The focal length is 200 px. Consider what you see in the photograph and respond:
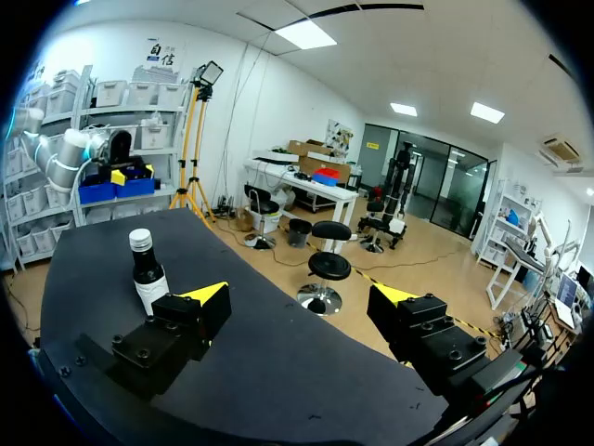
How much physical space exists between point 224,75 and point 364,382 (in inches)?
113.90

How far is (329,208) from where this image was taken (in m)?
3.559

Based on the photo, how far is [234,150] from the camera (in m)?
2.449

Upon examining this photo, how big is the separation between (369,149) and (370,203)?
9.929 feet

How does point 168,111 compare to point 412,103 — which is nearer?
point 168,111

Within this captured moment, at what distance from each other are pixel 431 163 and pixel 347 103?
8.131 ft

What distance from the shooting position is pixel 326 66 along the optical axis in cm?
237.5

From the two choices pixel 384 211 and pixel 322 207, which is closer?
pixel 384 211

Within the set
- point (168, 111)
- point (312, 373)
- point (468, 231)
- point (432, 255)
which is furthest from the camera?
point (468, 231)

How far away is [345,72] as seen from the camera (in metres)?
2.441

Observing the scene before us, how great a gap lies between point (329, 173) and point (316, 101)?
202.6cm

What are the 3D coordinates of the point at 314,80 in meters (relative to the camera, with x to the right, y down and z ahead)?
(0.215, -2.619, 2.892)

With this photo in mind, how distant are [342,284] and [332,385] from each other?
1522 millimetres

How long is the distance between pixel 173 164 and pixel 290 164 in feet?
4.647

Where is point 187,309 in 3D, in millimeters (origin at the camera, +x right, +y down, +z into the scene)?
(-48, 36, 66)

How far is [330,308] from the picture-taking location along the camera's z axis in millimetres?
1397

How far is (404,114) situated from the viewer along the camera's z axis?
3.559 m

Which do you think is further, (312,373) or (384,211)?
(384,211)

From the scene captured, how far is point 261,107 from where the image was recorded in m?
2.446

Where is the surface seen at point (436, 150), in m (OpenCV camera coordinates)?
(3.280, -1.766, 3.720)

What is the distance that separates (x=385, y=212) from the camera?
273.1 cm

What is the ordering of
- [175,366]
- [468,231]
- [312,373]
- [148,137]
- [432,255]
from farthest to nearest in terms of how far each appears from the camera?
[468,231] > [432,255] > [148,137] > [312,373] > [175,366]

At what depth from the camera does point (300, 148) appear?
9.721ft
